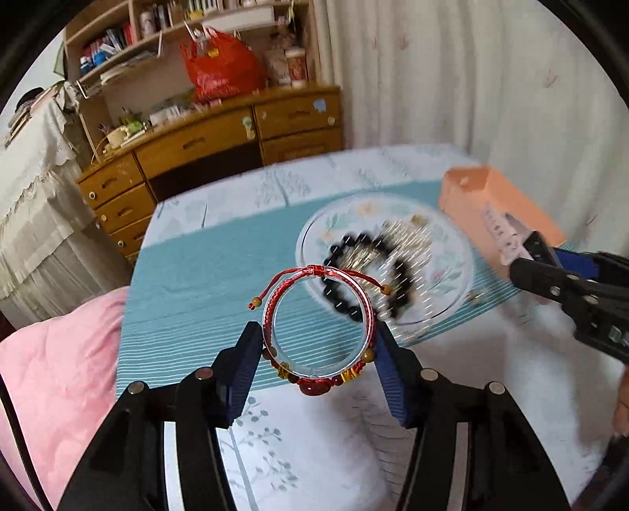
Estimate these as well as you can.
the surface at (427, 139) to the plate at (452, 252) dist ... 49.7 centimetres
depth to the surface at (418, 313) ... 20.2 centimetres
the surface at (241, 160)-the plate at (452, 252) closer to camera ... The plate at (452, 252)
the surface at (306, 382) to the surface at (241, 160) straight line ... 93.4 centimetres
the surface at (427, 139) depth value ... 56.2 centimetres
